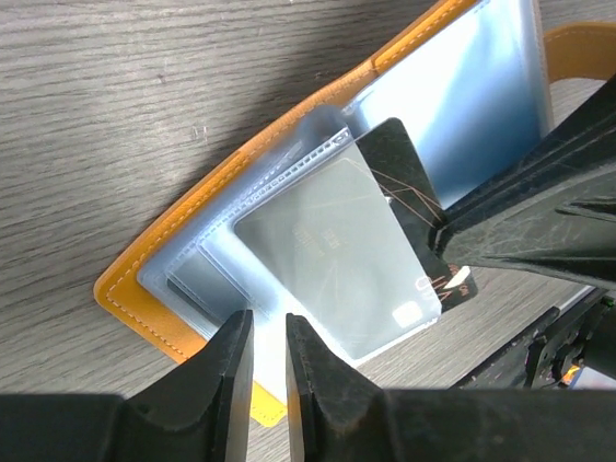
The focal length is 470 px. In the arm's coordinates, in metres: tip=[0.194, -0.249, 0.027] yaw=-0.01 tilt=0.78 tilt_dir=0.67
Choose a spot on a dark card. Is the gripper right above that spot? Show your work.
Dark card: at (399, 174)
Going straight down, the gripper lands at: (259, 318)
Gap right in the picture ≈ 0.037 m
Gap up in the picture ≈ 0.045 m
Picture right, in the arm's axes = (cos(yaw), sin(yaw)) = (cos(-0.01), sin(-0.01)) = (1.000, -0.010)
Picture up, in the arm's axes = (-sin(yaw), cos(yaw)) = (0.010, 1.000)
Move = gap right * picture right + gap up * picture up = 0.037 * (1.000, -0.010) + 0.045 * (0.010, 1.000) = (0.037, 0.045) m
Target = tip + move = (0.194, -0.249) + (0.037, 0.045) = (0.231, -0.204) m
Distance to move = sqrt(0.037^2 + 0.045^2) = 0.058 m
Lined up (within 0.02 m)? 0.058 >= 0.02, so no
